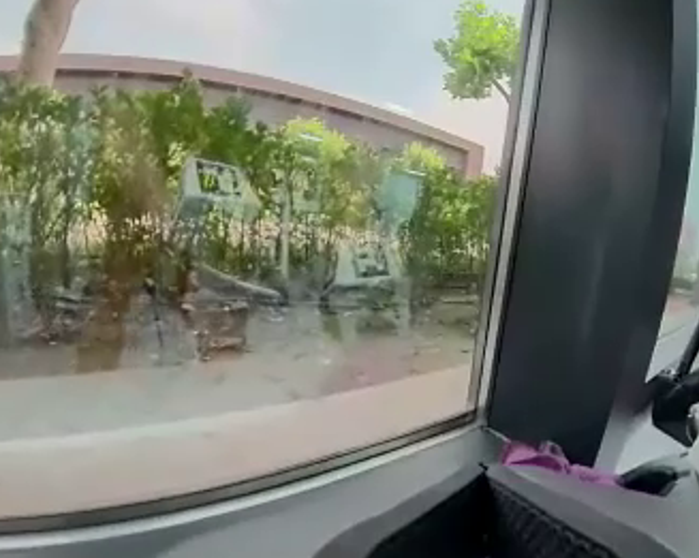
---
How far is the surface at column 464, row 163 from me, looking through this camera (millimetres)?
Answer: about 242 millimeters
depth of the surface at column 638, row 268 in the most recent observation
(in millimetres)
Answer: about 142 millimeters
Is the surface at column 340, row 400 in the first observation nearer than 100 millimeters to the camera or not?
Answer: nope
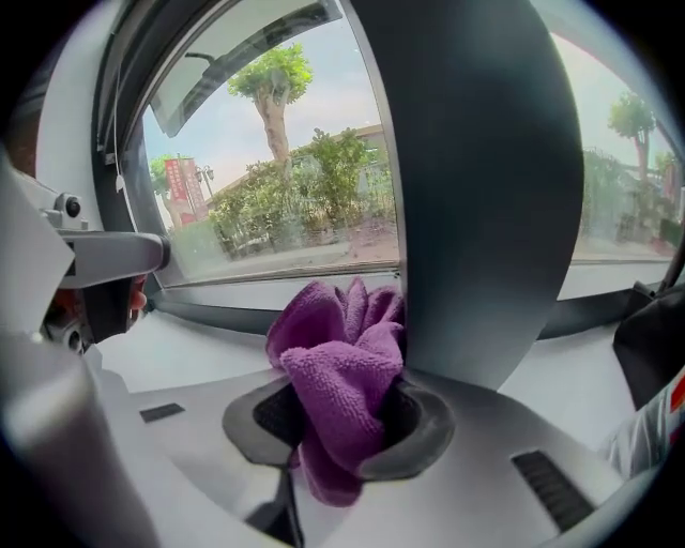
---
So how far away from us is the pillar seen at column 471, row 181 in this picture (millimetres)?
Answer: about 36 millimeters
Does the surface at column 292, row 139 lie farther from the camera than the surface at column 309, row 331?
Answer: yep
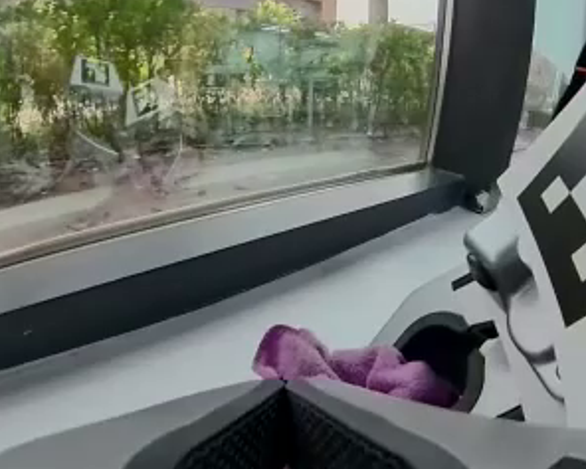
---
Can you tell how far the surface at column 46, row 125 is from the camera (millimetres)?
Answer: about 198 millimeters
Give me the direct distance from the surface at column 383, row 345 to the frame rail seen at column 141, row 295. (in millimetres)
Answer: about 175 millimeters
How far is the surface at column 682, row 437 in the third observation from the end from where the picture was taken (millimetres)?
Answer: about 231 millimeters
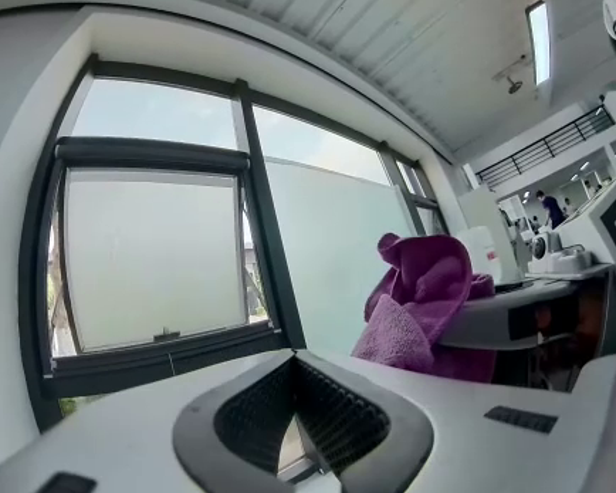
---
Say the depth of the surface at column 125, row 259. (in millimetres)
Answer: about 658 millimeters
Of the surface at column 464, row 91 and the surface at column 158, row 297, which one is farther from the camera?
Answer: the surface at column 464, row 91
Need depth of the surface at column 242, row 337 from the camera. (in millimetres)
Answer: about 712 millimeters
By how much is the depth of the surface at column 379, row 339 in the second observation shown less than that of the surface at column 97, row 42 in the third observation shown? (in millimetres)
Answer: 114 millimeters
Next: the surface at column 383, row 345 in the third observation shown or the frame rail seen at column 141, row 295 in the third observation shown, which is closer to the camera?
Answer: the surface at column 383, row 345 in the third observation shown
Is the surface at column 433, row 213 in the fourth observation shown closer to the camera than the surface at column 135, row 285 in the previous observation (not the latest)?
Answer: nope
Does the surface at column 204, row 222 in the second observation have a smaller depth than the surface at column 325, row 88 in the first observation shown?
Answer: nope
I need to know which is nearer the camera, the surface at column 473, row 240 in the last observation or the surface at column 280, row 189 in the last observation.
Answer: the surface at column 280, row 189 in the last observation
